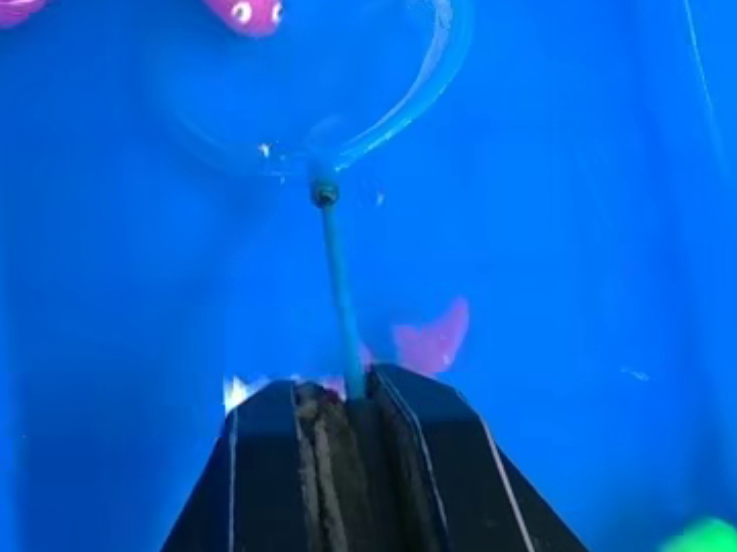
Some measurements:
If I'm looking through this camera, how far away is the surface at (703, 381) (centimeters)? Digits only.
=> 18.6
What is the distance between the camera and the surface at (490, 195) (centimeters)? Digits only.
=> 18.1
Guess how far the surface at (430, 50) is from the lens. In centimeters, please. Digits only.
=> 18.3
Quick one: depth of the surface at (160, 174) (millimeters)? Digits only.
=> 161
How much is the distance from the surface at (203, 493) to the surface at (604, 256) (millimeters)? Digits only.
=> 140
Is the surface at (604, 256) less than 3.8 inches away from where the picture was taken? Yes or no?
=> No.
